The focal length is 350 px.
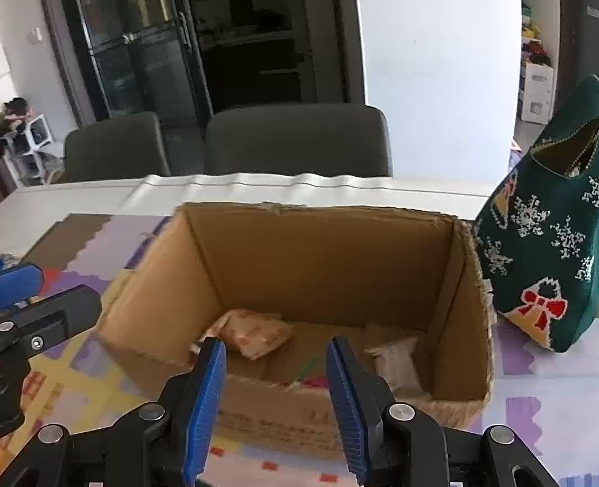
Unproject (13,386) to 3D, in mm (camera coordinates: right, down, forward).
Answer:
(-90, 45, 75)

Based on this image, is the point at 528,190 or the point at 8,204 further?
the point at 8,204

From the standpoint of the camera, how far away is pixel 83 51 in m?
1.406

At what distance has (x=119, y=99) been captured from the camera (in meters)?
1.623

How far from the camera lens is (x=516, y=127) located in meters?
2.613

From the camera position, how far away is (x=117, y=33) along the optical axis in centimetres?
135.3

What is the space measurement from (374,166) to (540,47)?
3.353 m

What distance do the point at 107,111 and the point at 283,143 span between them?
60.69 inches

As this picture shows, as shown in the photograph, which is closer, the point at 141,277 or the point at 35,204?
the point at 141,277

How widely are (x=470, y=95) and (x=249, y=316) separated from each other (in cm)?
122.5

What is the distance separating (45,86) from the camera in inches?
57.91

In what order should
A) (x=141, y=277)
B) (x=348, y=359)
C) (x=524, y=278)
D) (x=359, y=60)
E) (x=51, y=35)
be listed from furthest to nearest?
(x=51, y=35) > (x=359, y=60) > (x=524, y=278) > (x=141, y=277) > (x=348, y=359)

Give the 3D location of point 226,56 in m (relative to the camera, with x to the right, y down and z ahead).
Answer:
(-0.707, -1.881, 3.083)

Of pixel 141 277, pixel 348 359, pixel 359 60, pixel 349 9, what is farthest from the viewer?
pixel 359 60

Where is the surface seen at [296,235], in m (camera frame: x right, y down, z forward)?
(-0.003, -0.006, 0.284)

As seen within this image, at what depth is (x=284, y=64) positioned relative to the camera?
302.0 centimetres

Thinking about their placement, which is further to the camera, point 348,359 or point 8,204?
point 8,204

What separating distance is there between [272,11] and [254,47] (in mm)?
472

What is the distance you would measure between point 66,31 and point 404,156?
1858 millimetres

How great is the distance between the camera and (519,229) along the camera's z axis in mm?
262

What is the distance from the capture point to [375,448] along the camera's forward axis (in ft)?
0.213

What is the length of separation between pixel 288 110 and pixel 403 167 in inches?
34.13

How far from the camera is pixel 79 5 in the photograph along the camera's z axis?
1234mm
